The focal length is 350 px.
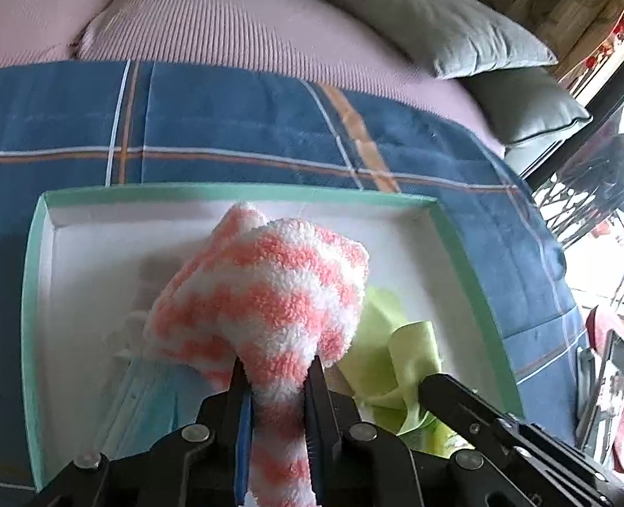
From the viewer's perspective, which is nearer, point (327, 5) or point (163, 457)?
point (163, 457)

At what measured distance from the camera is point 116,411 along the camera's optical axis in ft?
0.41

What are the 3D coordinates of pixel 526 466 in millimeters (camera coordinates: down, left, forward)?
(70, -77, 87)

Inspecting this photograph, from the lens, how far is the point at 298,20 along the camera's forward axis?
477 millimetres

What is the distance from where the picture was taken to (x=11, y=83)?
206 mm

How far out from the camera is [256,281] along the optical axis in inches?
3.97

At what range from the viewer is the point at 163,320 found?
120 mm

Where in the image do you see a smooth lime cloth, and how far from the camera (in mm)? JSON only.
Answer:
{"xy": [395, 364], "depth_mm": 167}

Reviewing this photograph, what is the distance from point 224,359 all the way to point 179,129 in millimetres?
206

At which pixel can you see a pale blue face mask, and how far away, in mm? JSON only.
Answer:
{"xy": [156, 404], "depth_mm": 131}

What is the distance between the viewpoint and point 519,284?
31.2cm

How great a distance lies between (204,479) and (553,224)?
1.74 meters

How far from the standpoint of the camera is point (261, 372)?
95 mm

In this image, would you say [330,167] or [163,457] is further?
[330,167]

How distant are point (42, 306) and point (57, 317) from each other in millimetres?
10

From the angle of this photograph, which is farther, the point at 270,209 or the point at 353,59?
the point at 353,59

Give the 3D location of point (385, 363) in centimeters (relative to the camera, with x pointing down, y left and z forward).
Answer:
(5.9, -4.1, 18.1)

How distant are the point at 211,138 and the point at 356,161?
133mm

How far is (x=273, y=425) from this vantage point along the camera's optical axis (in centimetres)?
9.6
